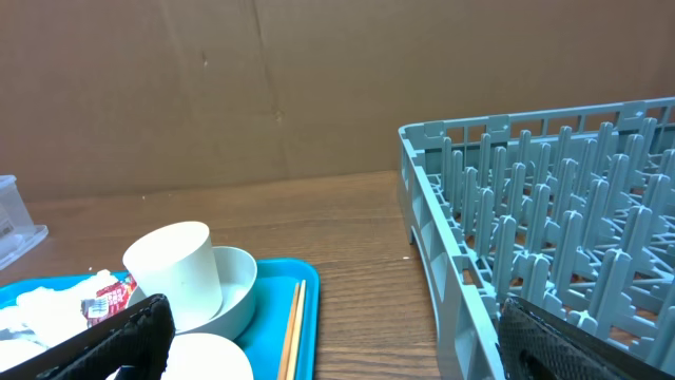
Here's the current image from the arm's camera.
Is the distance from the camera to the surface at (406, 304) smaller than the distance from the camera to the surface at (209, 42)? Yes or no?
yes

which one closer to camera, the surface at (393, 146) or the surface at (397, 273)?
Looking at the surface at (393, 146) and the surface at (397, 273), what sits nearer the lens is the surface at (397, 273).

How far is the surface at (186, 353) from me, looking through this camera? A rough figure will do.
The surface at (186, 353) appears at a camera distance of 10in.

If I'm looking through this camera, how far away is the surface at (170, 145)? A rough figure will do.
Measured from the camera, the surface at (170, 145) is 25in away.

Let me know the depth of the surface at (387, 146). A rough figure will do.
As far as I can tell, the surface at (387, 146) is 24in from the camera.

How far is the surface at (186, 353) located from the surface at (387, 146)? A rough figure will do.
The vector from the surface at (186, 353) to the surface at (387, 146) has a length of 18in.

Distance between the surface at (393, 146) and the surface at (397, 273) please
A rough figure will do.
The direct distance between the surface at (393, 146) and the surface at (397, 273) works out to 11in.

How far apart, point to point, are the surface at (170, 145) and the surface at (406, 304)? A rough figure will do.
distance from the surface at (170, 145) to the surface at (406, 304) is roughly 20in

